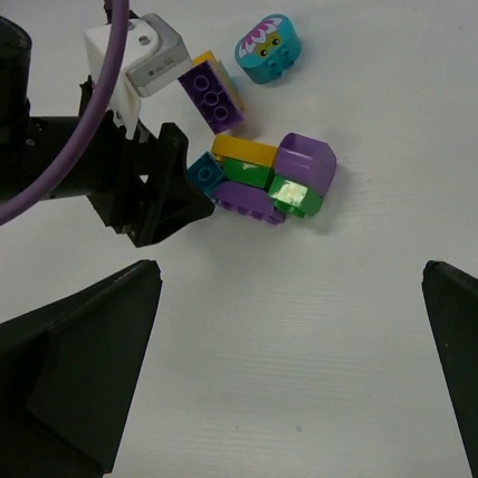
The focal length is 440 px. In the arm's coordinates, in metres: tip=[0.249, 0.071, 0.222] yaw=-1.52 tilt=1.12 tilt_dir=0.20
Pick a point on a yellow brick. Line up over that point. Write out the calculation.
Yellow brick: at (256, 153)
Spot straight below the gripper: (375, 298)
Gap right in the image ≈ -0.093 m
Gap up in the image ≈ 0.125 m
Image right, in the arm's axes = (cos(yaw), sin(yaw)) = (cos(-1.52), sin(-1.52)) = (0.051, -0.999)
Image up, in the arm's axes = (-sin(yaw), cos(yaw)) = (0.999, 0.051)
Move = gap right × image right + gap up × image up = -0.093 × (0.051, -0.999) + 0.125 × (0.999, 0.051) = (0.120, 0.099) m
Target = tip + move = (0.249, 0.071) + (0.120, 0.099) = (0.369, 0.170) m
Distance to move = √(0.120² + 0.099²) = 0.156 m
Lined up before the move (within 0.02 m)? 0.156 ≥ 0.02, so no
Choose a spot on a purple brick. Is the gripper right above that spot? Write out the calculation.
Purple brick: at (201, 84)
Spot straight below the gripper: (375, 298)
Gap right in the image ≈ -0.137 m
Gap up in the image ≈ 0.188 m
Image right, in the arm's axes = (cos(yaw), sin(yaw)) = (cos(-1.52), sin(-1.52)) = (0.051, -0.999)
Image up, in the arm's axes = (-sin(yaw), cos(yaw)) = (0.999, 0.051)
Move = gap right × image right + gap up × image up = -0.137 × (0.051, -0.999) + 0.188 × (0.999, 0.051) = (0.181, 0.146) m
Target = tip + move = (0.249, 0.071) + (0.181, 0.146) = (0.430, 0.217) m
Distance to move = √(0.181² + 0.146²) = 0.233 m
Lined up (within 0.02 m)? 0.233 ≥ 0.02, so no
